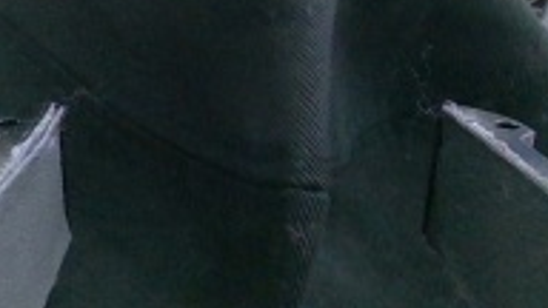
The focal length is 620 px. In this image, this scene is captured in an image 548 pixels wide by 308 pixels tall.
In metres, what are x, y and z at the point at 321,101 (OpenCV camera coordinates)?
(0.009, -0.011, 0.126)

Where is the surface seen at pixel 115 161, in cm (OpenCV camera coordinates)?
(-3.3, 0.1, 12.7)

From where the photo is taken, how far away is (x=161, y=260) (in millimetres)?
134

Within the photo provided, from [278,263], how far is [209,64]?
0.140 ft

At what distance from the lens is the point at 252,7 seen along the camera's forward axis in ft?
0.390

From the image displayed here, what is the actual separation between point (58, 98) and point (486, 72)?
4.22 inches

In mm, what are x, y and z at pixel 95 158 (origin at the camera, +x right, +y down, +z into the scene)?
(-37, 1, 126)

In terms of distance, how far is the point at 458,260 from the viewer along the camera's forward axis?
10.2cm

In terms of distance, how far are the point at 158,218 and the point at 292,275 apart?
31 millimetres

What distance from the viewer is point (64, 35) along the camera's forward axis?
132mm

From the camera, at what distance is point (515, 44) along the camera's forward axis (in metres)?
0.164

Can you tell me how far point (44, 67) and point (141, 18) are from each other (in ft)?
0.086

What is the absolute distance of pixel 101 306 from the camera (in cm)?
13.1

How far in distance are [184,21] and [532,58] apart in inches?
3.64

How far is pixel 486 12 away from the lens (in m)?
0.162

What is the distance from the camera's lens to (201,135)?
0.424 feet

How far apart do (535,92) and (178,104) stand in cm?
9.3

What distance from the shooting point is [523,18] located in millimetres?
166
